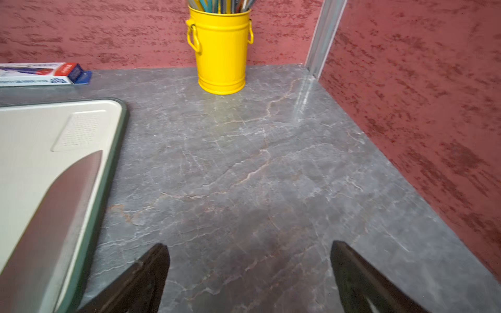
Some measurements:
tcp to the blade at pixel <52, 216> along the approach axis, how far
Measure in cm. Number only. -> 6.2
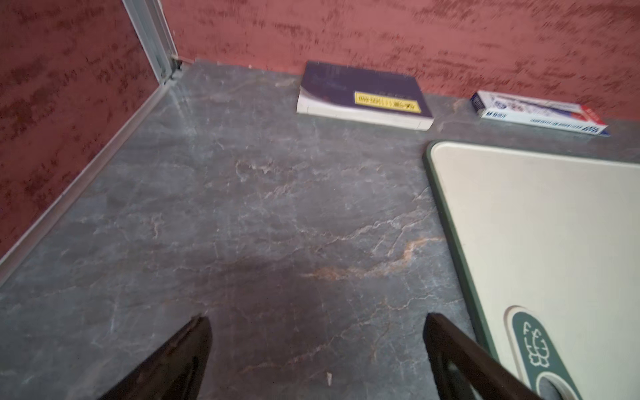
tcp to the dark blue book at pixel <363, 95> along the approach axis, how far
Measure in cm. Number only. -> 28.8
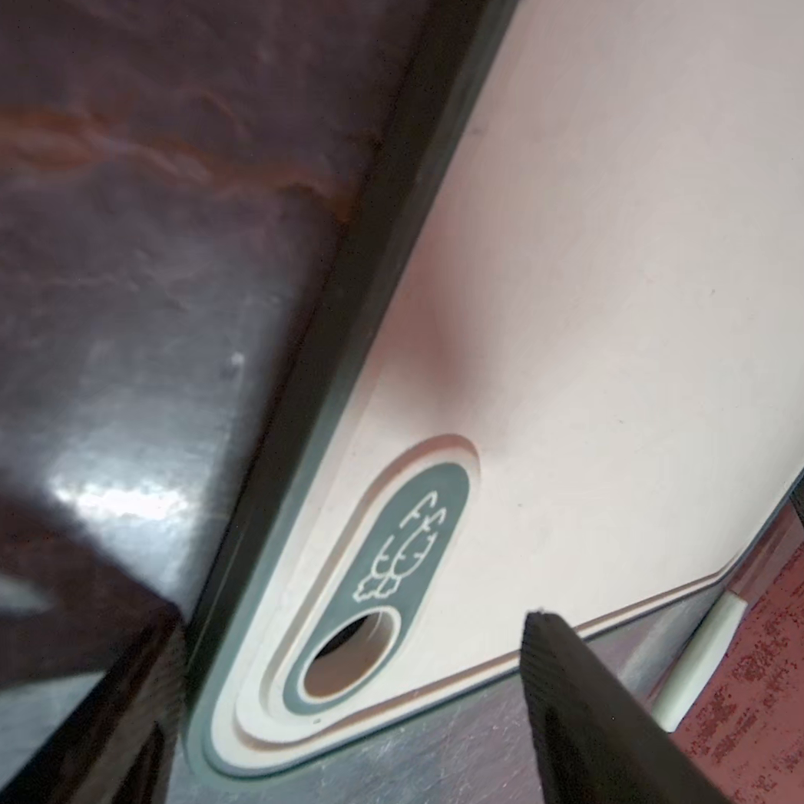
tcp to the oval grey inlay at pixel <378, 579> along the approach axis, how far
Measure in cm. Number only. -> 1.8
